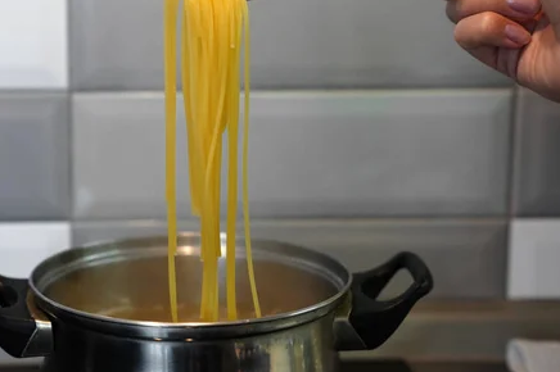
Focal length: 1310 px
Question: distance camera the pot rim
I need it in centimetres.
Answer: The estimated depth of the pot rim from the camera is 73.7 cm.

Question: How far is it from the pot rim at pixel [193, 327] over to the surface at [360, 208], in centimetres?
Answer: In the real scene, the pot rim at pixel [193, 327] and the surface at [360, 208] are separated by 28.9 cm, point to point.

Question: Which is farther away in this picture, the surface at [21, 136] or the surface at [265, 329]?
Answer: Between the surface at [21, 136] and the surface at [265, 329], the more distant from the lens is the surface at [21, 136].

